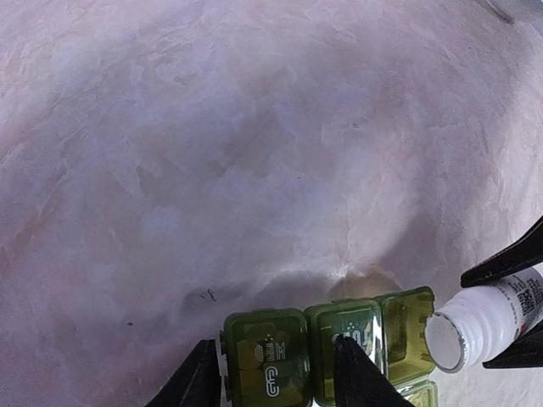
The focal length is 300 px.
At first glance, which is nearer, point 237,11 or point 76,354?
point 76,354

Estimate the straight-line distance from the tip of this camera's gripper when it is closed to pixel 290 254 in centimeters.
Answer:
4.4

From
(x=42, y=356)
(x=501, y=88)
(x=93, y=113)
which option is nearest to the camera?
(x=42, y=356)

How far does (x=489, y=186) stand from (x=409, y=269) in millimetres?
88

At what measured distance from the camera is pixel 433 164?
15.3cm

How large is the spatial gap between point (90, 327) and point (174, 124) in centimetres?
9.9

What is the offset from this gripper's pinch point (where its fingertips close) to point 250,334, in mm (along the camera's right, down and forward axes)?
(-8, -8, -2)

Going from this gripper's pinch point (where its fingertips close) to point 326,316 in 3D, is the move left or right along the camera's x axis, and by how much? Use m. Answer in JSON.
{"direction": "right", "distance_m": 0.017}

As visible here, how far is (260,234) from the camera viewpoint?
126 millimetres

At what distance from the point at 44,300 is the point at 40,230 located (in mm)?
32

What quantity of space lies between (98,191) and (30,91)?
0.083 m

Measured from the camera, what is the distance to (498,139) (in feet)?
0.569

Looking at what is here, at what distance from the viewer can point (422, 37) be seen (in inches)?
7.28

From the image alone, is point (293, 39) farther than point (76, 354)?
Yes

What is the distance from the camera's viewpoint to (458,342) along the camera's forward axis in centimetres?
8.1

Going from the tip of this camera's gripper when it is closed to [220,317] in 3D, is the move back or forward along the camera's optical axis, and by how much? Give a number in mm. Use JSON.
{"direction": "forward", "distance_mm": 20}

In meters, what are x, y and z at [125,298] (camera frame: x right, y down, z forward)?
(-0.060, 0.039, 0.109)

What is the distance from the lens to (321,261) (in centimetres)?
12.8

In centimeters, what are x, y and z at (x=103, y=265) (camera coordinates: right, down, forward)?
(-7.1, 2.6, 11.1)

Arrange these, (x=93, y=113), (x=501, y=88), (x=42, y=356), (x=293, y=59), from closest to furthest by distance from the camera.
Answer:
(x=42, y=356)
(x=93, y=113)
(x=293, y=59)
(x=501, y=88)

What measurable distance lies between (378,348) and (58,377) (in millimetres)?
136

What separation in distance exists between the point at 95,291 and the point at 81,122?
81 millimetres

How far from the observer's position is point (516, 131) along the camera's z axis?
18.2 centimetres

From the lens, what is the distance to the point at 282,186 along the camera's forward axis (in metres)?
0.133

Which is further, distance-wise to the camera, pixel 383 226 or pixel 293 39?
pixel 293 39

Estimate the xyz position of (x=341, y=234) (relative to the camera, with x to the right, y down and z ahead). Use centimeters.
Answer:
(3.1, 1.4, 13.3)

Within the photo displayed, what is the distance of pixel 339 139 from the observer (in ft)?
0.476
